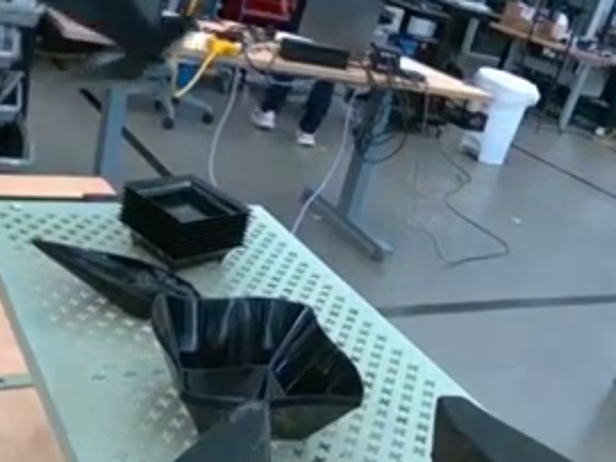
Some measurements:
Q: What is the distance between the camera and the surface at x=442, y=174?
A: It's about 4.686 meters away.
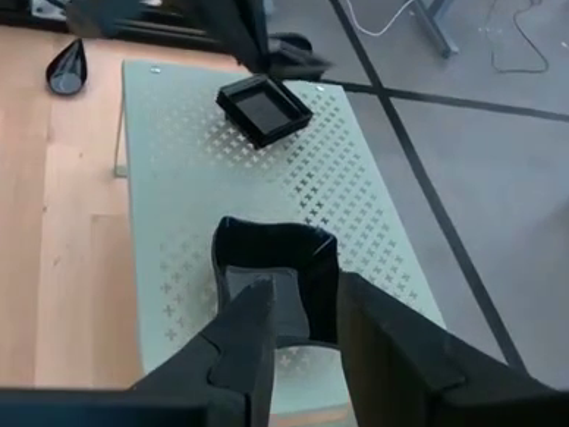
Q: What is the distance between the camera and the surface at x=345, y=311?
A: It's about 0.097 meters away.
